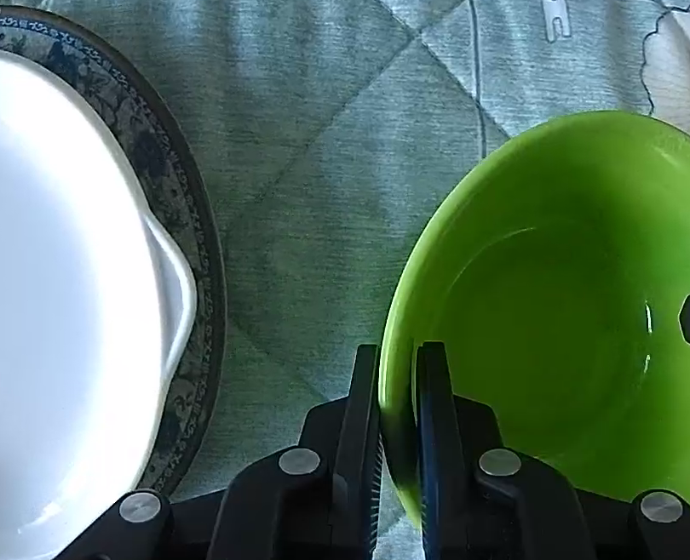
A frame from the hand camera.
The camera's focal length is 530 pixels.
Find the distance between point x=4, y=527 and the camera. 13.8 centimetres, roughly.
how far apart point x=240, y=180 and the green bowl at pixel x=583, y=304 It's about 11.3 centimetres.
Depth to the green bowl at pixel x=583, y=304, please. Close to 15.5 centimetres.
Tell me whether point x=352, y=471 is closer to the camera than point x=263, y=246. Yes.
